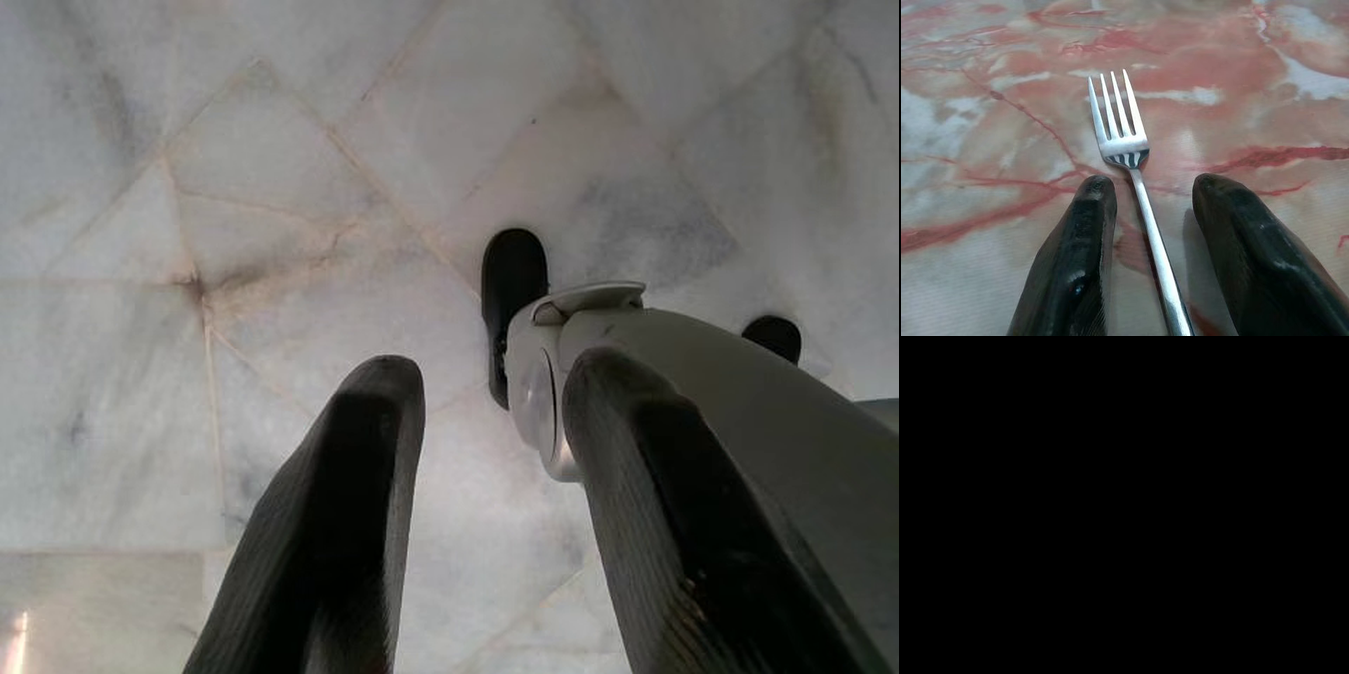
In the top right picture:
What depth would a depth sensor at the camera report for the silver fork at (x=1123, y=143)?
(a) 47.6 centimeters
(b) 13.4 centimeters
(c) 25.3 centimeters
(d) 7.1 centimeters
b
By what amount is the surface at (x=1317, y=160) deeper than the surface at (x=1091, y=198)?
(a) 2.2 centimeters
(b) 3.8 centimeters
b
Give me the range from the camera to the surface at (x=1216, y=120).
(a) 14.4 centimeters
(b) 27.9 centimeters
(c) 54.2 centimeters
a
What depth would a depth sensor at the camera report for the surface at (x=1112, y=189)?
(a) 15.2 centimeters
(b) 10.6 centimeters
b
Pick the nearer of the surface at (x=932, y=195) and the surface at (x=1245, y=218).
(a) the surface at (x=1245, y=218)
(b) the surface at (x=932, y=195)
a
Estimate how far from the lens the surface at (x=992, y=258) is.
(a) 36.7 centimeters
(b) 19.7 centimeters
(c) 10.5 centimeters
c
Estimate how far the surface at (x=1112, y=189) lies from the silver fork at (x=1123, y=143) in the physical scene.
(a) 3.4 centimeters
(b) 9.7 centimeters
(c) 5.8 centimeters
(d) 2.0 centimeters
a
